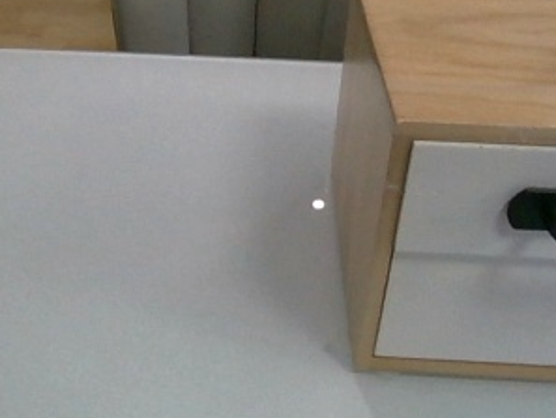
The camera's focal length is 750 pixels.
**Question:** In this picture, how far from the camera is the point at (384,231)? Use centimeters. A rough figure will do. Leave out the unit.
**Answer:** 47

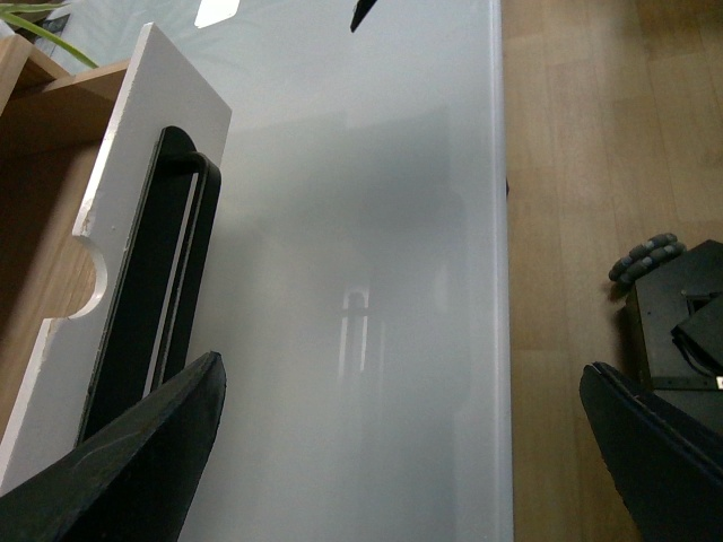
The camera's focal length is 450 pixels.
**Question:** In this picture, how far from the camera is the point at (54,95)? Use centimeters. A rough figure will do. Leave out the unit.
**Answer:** 29

